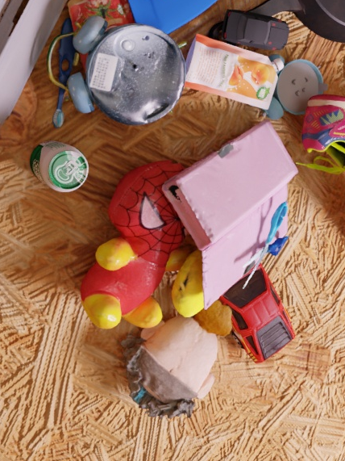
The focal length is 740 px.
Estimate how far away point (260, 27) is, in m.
0.927
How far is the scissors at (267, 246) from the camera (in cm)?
97.5
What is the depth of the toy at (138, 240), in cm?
91.1
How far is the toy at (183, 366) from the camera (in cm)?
97.8
